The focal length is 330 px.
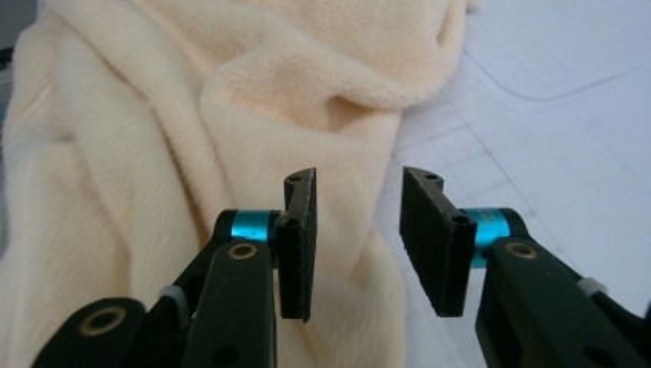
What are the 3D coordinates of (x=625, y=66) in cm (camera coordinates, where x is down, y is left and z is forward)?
(-7.1, -18.3, 20.2)

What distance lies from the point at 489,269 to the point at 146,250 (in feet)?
0.449

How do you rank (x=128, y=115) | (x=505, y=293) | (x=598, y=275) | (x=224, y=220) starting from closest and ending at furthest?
1. (x=505, y=293)
2. (x=224, y=220)
3. (x=598, y=275)
4. (x=128, y=115)

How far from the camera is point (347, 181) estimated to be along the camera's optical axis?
162mm

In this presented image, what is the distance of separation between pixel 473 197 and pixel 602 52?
140 mm

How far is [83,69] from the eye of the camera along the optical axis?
0.621 feet

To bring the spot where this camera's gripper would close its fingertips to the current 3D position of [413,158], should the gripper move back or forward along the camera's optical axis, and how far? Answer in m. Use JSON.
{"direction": "forward", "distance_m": 0.067}

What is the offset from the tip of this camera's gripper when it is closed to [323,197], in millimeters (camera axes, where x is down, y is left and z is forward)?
(0, 10, 48)

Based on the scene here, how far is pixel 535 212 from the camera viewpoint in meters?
0.163

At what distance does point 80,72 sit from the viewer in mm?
188

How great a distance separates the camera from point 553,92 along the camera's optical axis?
19.6cm

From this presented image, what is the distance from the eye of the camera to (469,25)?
226 mm

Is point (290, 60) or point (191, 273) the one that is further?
point (290, 60)

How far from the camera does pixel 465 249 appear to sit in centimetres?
7.4

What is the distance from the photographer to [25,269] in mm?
153

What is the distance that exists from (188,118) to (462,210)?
0.146 metres

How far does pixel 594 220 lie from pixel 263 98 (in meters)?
0.176

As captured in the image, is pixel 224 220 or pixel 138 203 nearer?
pixel 224 220

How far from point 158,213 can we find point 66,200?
5.4cm

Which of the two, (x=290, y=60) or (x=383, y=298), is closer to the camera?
(x=383, y=298)

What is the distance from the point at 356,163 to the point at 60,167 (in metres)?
0.154

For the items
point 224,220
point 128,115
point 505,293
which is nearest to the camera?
point 505,293

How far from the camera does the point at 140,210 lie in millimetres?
159

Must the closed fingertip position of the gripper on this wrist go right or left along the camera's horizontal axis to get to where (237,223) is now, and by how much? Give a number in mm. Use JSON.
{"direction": "left", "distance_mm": 30}

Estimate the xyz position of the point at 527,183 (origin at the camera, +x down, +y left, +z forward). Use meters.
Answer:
(0.000, -0.104, 0.170)

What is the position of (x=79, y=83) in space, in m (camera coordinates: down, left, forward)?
(-0.056, 0.138, 0.185)

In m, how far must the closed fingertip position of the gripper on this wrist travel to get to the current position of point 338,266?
0.037
